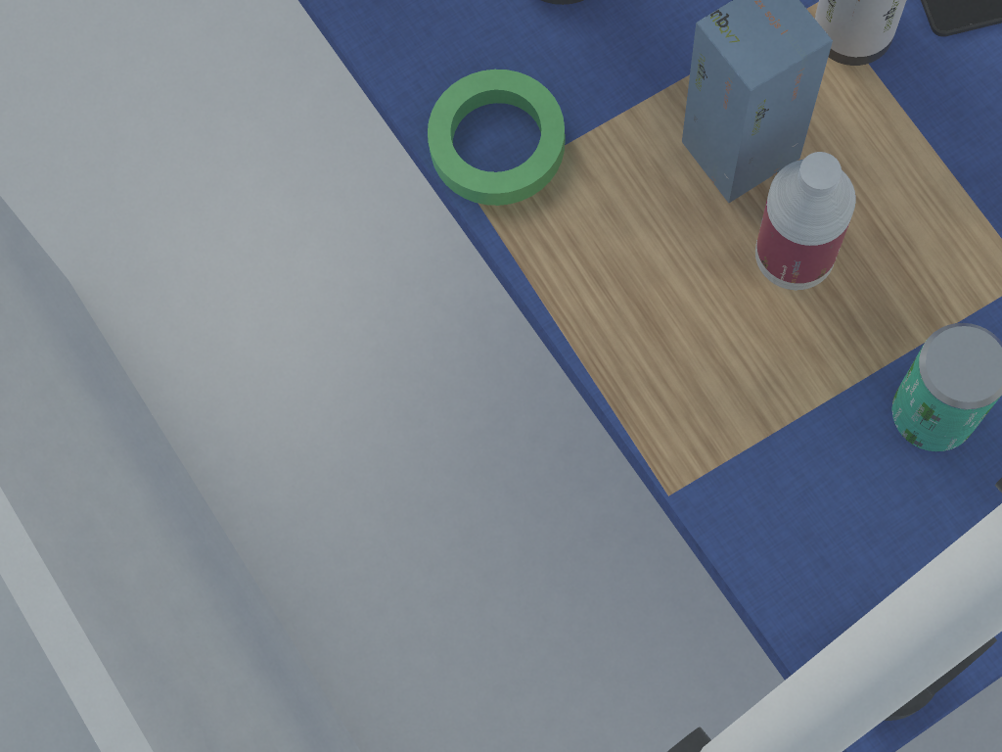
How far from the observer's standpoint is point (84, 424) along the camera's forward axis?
1340mm

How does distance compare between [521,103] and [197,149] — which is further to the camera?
[197,149]

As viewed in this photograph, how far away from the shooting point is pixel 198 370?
89.08 inches

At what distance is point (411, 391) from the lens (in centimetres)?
223.8

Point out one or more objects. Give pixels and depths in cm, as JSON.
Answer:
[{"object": "can", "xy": [949, 387], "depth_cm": 119.7}]

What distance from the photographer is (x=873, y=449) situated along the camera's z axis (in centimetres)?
131.1

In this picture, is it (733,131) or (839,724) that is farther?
(733,131)

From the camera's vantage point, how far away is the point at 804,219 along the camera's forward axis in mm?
1243

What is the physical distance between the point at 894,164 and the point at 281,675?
2.545 ft

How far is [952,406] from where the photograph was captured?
1197mm

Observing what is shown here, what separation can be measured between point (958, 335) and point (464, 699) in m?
1.07

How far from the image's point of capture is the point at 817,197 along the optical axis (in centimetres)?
122.8

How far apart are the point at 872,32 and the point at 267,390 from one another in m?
1.12

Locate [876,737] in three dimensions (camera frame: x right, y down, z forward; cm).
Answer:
(28.0, 27.0, 124.2)

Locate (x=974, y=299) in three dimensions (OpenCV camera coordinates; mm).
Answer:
(382, -62, 1345)

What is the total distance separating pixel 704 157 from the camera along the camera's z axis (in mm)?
1371

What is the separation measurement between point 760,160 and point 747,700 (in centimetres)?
95.6

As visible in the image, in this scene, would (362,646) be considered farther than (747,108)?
Yes
